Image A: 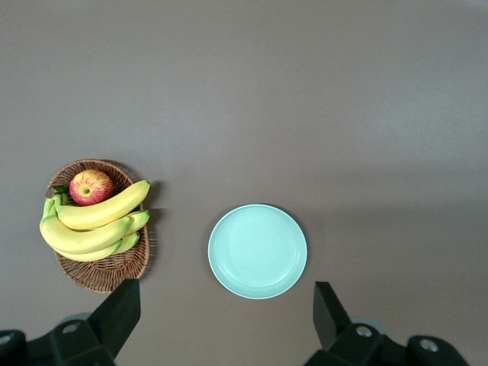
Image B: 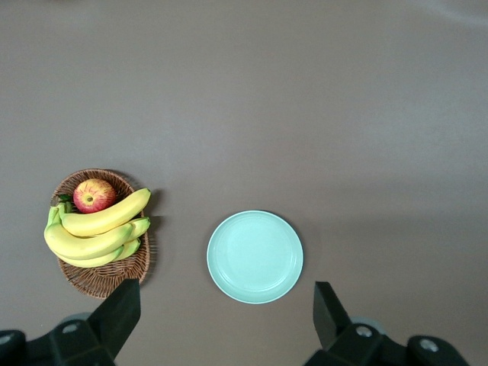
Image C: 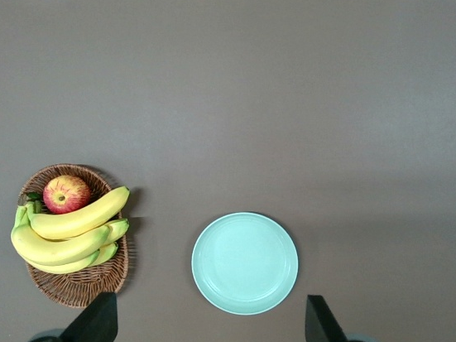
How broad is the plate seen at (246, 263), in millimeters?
202 millimetres
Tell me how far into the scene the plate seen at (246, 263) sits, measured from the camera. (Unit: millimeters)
616 millimetres
